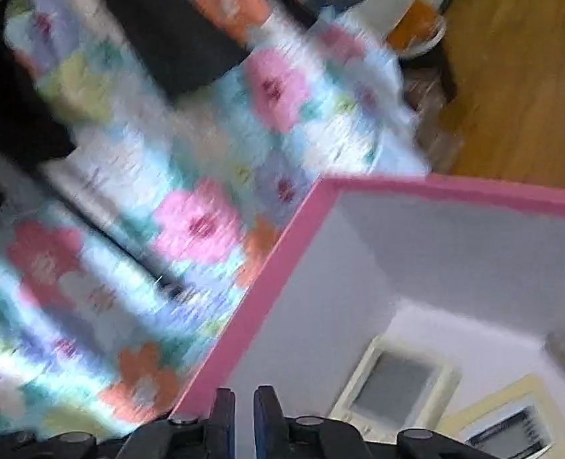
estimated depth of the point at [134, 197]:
76.2 centimeters
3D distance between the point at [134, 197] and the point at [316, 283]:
58.5 centimeters
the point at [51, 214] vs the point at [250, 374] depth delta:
51.3 centimeters
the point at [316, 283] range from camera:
23.8 centimeters
